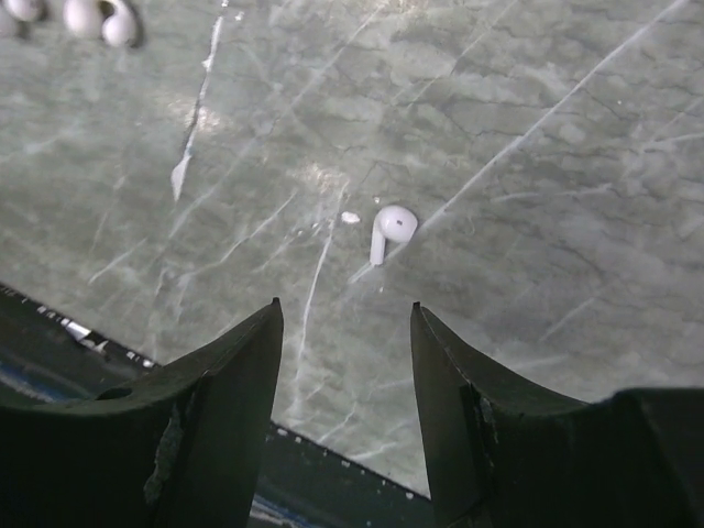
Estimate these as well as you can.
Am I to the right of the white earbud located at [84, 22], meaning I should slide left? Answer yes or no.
yes
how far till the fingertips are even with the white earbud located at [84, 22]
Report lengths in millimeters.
114
